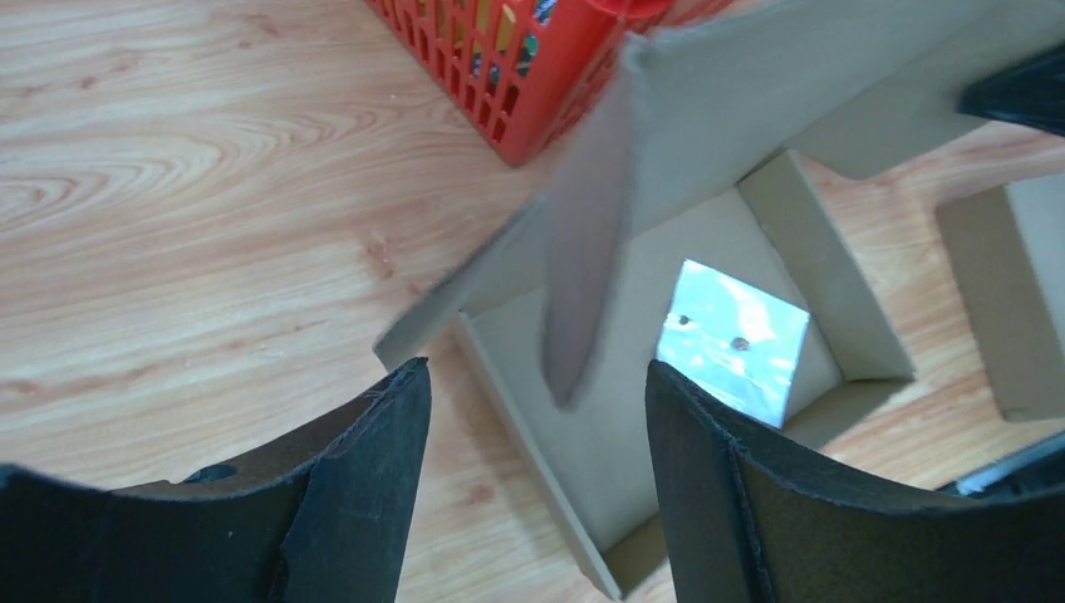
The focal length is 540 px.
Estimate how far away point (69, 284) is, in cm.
31.9
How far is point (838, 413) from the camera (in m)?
0.380
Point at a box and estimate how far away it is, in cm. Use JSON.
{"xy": [1004, 225], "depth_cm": 42.2}
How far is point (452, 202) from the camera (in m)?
0.380
